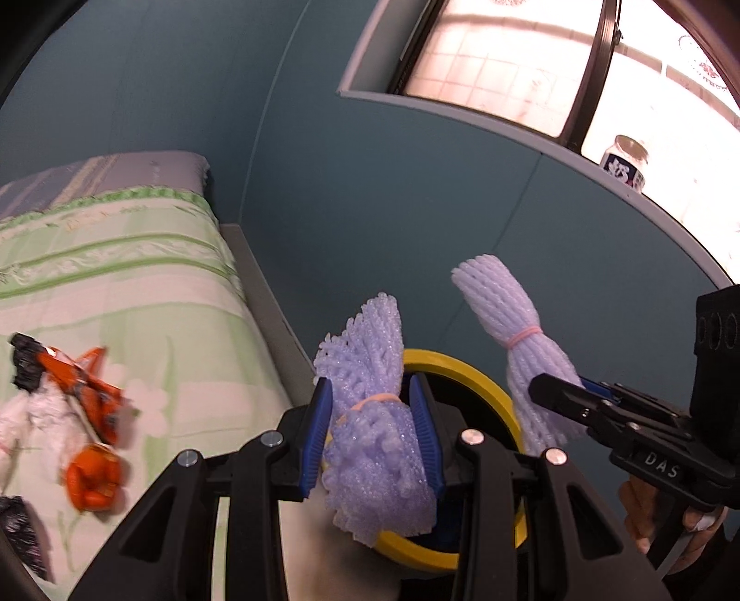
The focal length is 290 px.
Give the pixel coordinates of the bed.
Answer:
[116, 287]

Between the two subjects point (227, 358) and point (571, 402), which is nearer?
point (571, 402)

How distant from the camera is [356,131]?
649 millimetres

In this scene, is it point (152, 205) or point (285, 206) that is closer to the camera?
point (152, 205)

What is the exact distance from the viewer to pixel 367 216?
25.84 inches

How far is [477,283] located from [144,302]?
369 mm

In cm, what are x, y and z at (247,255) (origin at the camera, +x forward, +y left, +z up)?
(135.5, 63.6, 30.1)

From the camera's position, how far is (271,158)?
44.04 inches

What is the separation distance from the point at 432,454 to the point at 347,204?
2.359 ft

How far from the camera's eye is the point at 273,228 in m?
1.139

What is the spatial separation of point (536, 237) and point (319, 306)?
0.667 metres

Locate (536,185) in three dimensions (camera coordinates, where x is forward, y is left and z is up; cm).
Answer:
(34.3, -25.1, 19.4)

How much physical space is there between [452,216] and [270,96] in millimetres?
1381

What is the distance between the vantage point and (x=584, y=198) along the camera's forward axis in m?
0.288

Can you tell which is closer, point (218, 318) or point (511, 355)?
point (511, 355)

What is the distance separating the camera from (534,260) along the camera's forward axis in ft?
1.209

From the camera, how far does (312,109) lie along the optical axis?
81.3 cm

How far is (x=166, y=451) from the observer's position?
0.173 m
